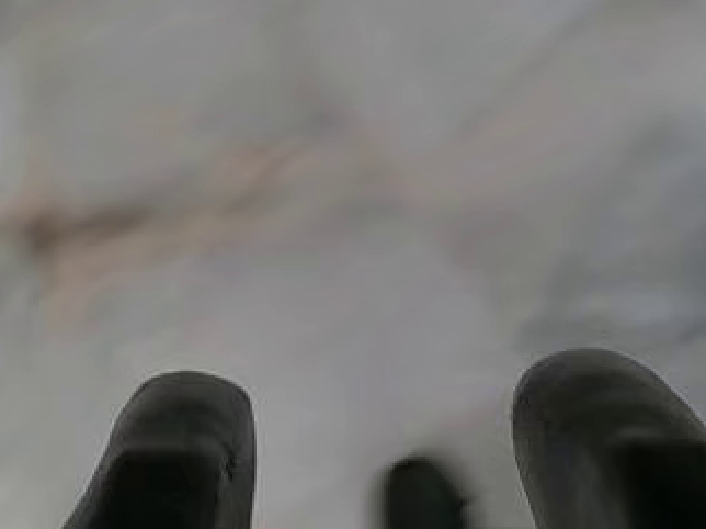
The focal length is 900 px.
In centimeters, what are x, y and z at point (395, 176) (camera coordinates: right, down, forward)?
(3.0, -6.0, 63.2)

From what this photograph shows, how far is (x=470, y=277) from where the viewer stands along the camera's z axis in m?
0.627

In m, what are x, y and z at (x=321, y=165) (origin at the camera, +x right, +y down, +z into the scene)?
(-0.022, -0.068, 0.632)

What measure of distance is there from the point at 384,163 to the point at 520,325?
0.148 metres

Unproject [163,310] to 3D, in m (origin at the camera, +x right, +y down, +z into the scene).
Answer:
(-0.134, 0.033, 0.624)

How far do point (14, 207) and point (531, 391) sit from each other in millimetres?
603

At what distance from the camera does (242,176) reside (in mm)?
631

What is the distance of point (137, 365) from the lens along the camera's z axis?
621 millimetres

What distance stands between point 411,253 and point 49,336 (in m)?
0.263

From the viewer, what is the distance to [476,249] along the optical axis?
62.8cm

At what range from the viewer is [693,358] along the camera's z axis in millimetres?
626

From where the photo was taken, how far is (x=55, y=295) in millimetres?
626

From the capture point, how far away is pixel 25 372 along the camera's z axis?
0.622 m

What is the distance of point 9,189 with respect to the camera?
0.643 m

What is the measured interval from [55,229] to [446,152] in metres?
0.282

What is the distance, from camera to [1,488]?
0.617 meters

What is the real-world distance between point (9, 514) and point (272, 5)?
412 mm
